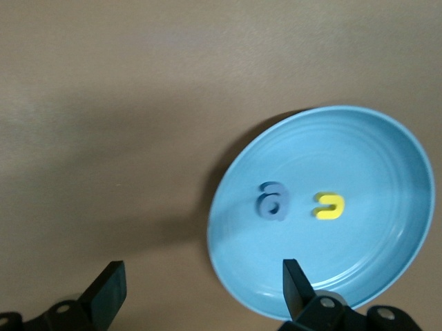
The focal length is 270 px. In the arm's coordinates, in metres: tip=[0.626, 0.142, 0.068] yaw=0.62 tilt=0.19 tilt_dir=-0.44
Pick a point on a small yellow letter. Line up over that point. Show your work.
Small yellow letter: at (328, 206)
Going straight down, the gripper lands at: (201, 213)
Gap right in the image ≈ 0.113 m
Gap up in the image ≈ 0.003 m
Image right, in the arm's axes = (cos(yaw), sin(yaw)) = (cos(0.62), sin(0.62)) = (0.814, 0.581)
Image up, in the arm's axes = (-sin(yaw), cos(yaw)) = (-0.581, 0.814)
Move = gap right · image right + gap up · image up = 0.113 · (0.814, 0.581) + 0.003 · (-0.581, 0.814) = (0.090, 0.068) m
New position = tip + move = (0.626, 0.142) + (0.090, 0.068) = (0.716, 0.210) m
Distance to move = √(0.090² + 0.068²) = 0.113 m
Lined up before moving (within 0.02 m)? 0.113 ≥ 0.02, so no
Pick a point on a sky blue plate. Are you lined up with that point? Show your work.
Sky blue plate: at (386, 159)
Going straight down, the gripper lands at: (201, 213)
Gap right in the image ≈ 0.161 m
Gap up in the image ≈ 0.045 m
Image right, in the arm's axes = (cos(yaw), sin(yaw)) = (cos(0.62), sin(0.62)) = (0.814, 0.581)
Image up, in the arm's axes = (-sin(yaw), cos(yaw)) = (-0.581, 0.814)
Move = gap right · image right + gap up · image up = 0.161 · (0.814, 0.581) + 0.045 · (-0.581, 0.814) = (0.105, 0.130) m
New position = tip + move = (0.626, 0.142) + (0.105, 0.130) = (0.731, 0.272) m
Distance to move = √(0.105² + 0.130²) = 0.167 m
Lined up (within 0.02 m)? 0.167 ≥ 0.02, so no
